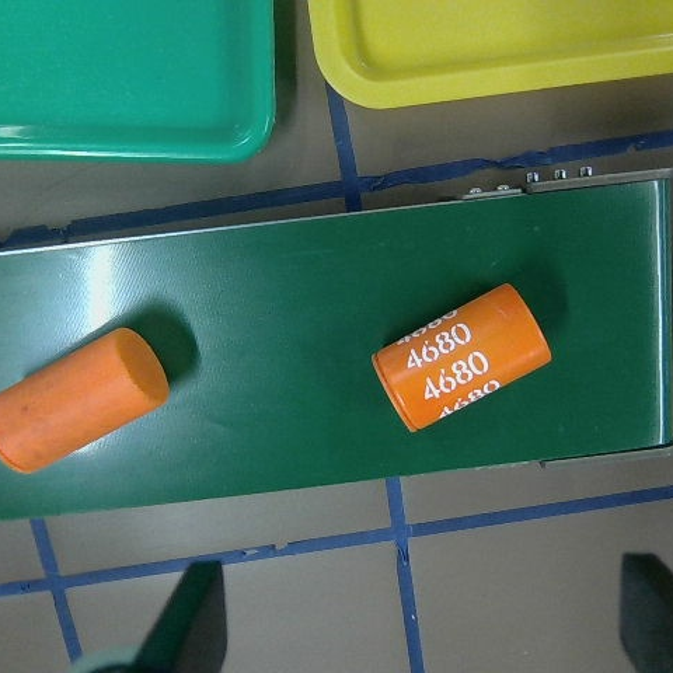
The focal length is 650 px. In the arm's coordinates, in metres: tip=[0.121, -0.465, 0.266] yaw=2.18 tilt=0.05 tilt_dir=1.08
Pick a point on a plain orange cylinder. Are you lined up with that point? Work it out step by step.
Plain orange cylinder: at (110, 382)
Going straight down, the gripper lands at: (385, 394)
Offset right in the picture ~ -0.140 m
Offset up in the picture ~ 0.011 m
Picture right, in the arm's axes = (cos(yaw), sin(yaw)) = (cos(2.18), sin(2.18)) = (-0.572, 0.820)
Picture up, in the arm's axes = (-sin(yaw), cos(yaw)) = (-0.820, -0.572)
Move = offset right * picture right + offset up * picture up = -0.140 * (-0.572, 0.820) + 0.011 * (-0.820, -0.572) = (0.071, -0.121) m
New position = tip + move = (0.121, -0.465) + (0.071, -0.121) = (0.192, -0.586) m
Distance to move = sqrt(0.071**2 + (-0.121)**2) = 0.140 m
Lined up (within 0.02 m)? 0.140 >= 0.02, so no
